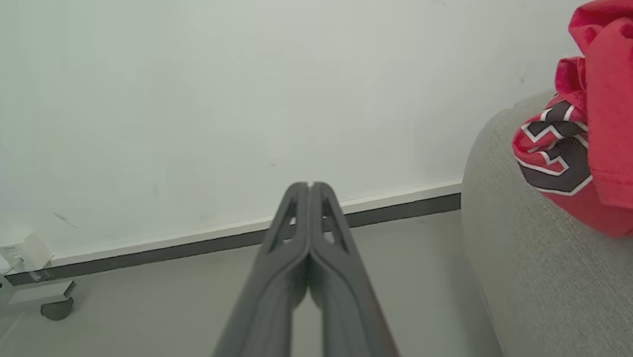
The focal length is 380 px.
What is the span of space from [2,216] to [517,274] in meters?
1.09

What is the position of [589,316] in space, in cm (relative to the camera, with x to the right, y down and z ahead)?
(17.7, 9.0, 24.4)

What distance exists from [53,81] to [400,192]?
2.313ft

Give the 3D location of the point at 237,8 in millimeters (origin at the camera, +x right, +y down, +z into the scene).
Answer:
(-130, -277, 608)

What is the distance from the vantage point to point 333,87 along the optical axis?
2.196ft

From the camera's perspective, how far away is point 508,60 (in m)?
0.62

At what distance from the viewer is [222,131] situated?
731 millimetres

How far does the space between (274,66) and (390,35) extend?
203mm

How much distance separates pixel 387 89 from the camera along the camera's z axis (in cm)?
66.5

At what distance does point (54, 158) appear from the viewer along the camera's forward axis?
79.3 centimetres

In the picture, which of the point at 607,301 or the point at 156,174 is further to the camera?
the point at 156,174

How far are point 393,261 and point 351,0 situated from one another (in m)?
0.47

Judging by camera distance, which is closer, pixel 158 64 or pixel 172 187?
pixel 158 64

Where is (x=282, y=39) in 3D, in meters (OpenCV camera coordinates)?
(-0.059, -0.234, 0.629)

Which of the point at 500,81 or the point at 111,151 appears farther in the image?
the point at 111,151

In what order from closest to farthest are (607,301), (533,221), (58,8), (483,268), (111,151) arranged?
(607,301) → (533,221) → (483,268) → (58,8) → (111,151)

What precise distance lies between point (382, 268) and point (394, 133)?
255 mm

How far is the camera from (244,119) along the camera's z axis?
715 mm

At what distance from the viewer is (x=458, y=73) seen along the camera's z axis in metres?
0.64

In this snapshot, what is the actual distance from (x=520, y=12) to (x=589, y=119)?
47.0 cm

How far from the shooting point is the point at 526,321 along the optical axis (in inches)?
12.33

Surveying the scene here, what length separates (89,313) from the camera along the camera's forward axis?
85.3 centimetres

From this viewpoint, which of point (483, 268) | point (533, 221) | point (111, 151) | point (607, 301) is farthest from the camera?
point (111, 151)
